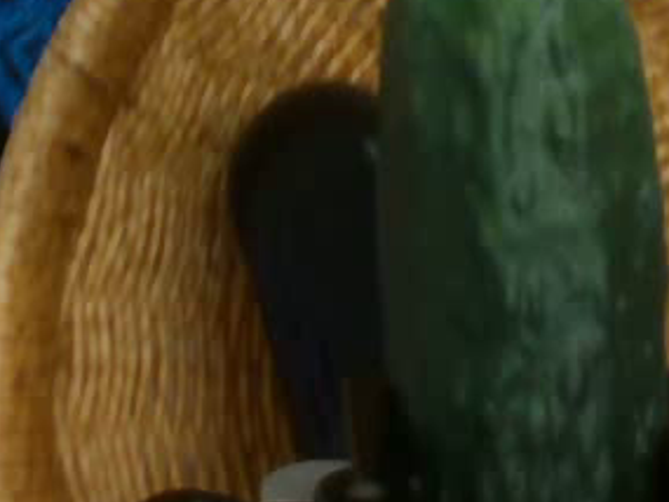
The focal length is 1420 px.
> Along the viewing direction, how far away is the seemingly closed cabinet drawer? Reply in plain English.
This photo doesn't show any seemingly closed cabinet drawer.
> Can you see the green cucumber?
Yes
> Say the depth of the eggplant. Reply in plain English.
Seen from the camera, the eggplant lies at a depth of 285 mm.
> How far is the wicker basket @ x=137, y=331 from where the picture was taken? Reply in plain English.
As far as I can tell, the wicker basket @ x=137, y=331 is 302 mm from the camera.
